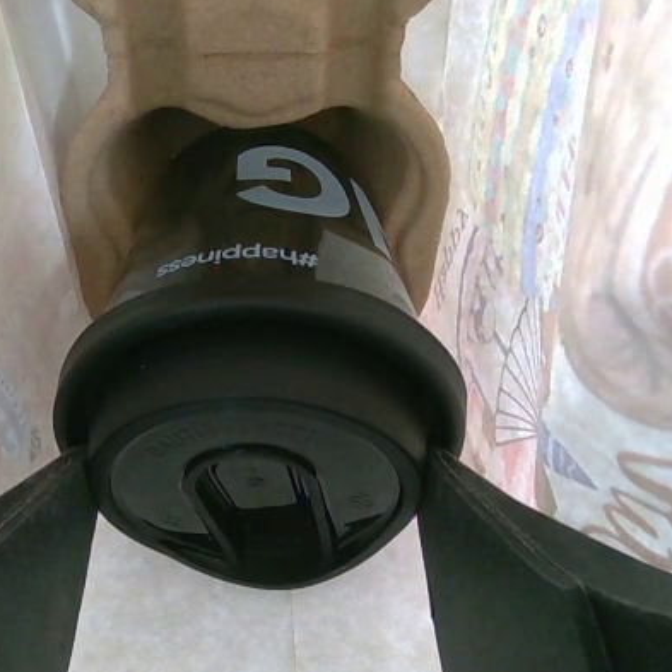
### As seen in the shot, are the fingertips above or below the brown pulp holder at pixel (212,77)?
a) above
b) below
b)

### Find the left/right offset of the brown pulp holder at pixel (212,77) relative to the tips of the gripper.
left: 1.2 cm

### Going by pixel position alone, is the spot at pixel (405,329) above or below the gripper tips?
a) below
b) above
b)

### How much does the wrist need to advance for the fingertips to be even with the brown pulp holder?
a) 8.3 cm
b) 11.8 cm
a)

